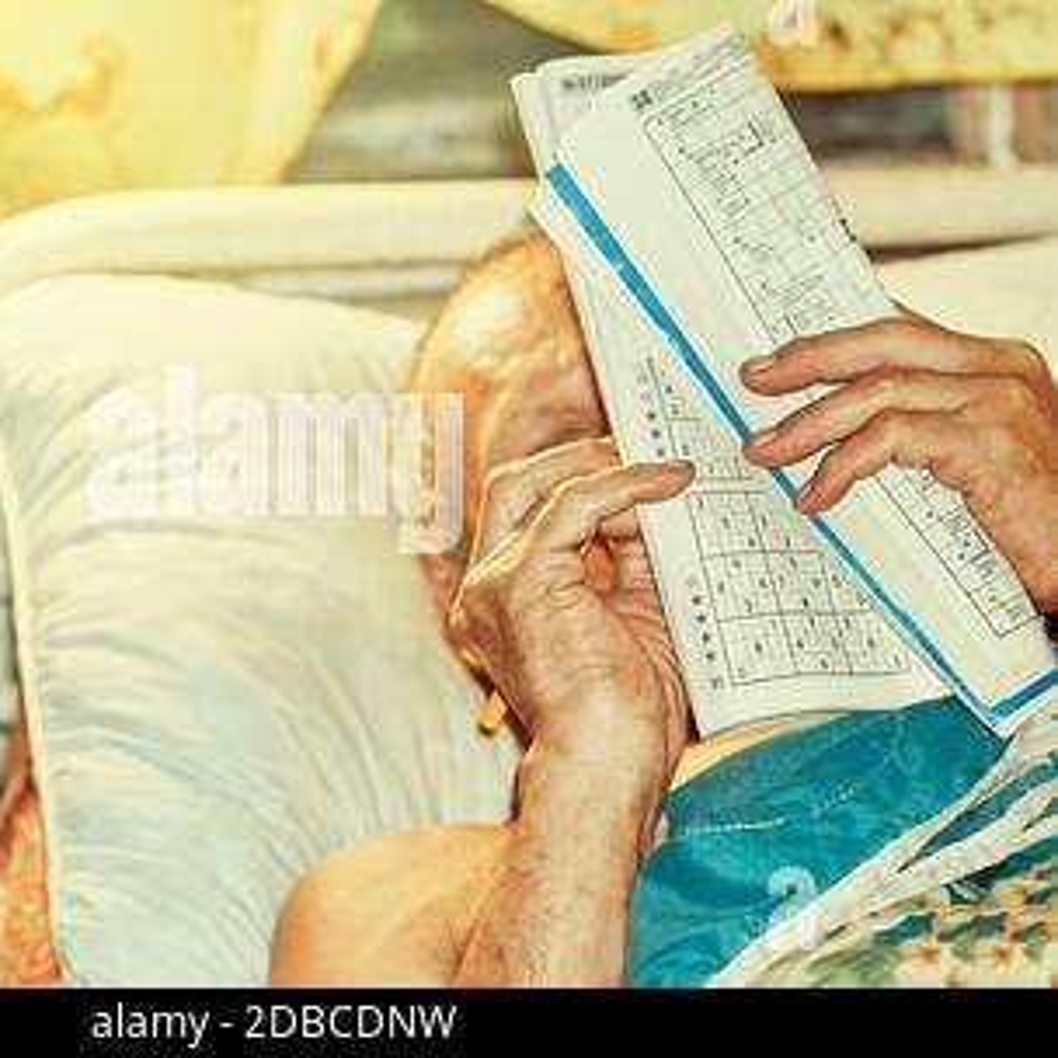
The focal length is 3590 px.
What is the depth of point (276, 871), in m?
2.204
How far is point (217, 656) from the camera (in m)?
2.284
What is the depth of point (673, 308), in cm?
207.9
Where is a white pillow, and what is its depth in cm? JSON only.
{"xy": [207, 635], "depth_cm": 229.4}
